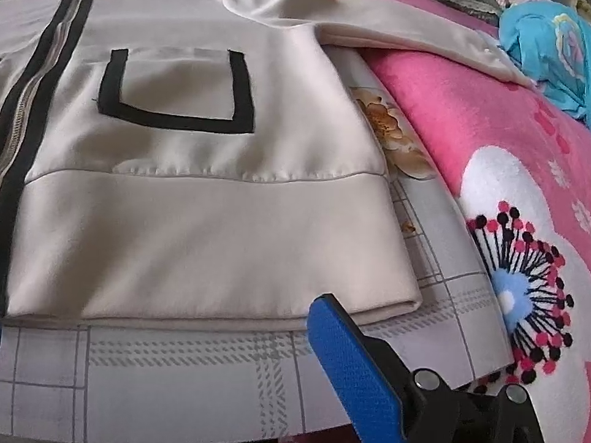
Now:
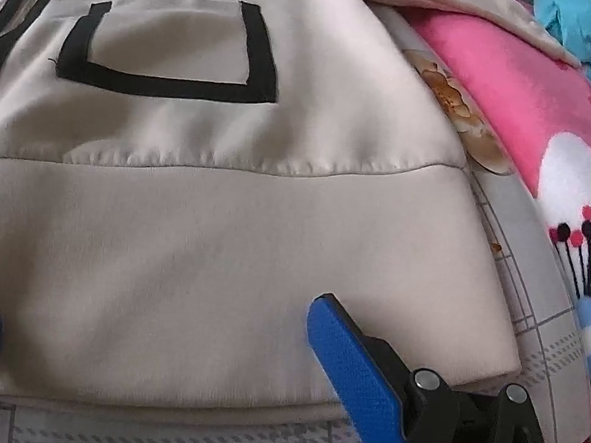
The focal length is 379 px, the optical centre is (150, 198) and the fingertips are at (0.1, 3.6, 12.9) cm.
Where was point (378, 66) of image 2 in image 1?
[329, 104]
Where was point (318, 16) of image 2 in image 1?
[289, 62]
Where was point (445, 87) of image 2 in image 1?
[385, 116]
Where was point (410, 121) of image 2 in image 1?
[347, 144]
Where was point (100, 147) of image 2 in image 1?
[137, 164]
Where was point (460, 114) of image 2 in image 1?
[393, 136]
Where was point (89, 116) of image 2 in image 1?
[126, 142]
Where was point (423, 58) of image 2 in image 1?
[371, 93]
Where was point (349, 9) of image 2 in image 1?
[312, 57]
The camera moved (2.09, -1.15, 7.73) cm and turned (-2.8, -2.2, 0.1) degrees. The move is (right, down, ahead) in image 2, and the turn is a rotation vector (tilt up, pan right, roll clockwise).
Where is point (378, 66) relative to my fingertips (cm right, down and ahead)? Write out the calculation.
In image 1: (329, 104)
Lens distortion: too large to triangulate
Estimated depth ≈ 17.6 cm
Right of the camera ≈ 12.9 cm
Down from the camera ≈ -7.5 cm
Offset = (right, down, depth) − fingertips = (12.9, -7.5, 17.6) − (0.1, 3.6, 12.9) = (12.8, -11.1, 4.7) cm
If I closed now, would that point be between the fingertips? no
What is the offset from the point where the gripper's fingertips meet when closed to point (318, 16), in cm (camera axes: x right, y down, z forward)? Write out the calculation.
In image 1: (289, 62)
Lens distortion: too large to triangulate
Estimated depth ≈ 22.5 cm
Right of the camera ≈ 11.9 cm
Down from the camera ≈ -12.9 cm
Offset = (right, down, depth) − fingertips = (11.9, -12.9, 22.5) − (0.1, 3.6, 12.9) = (11.8, -16.5, 9.6) cm
If I closed now, would that point be between the fingertips? no
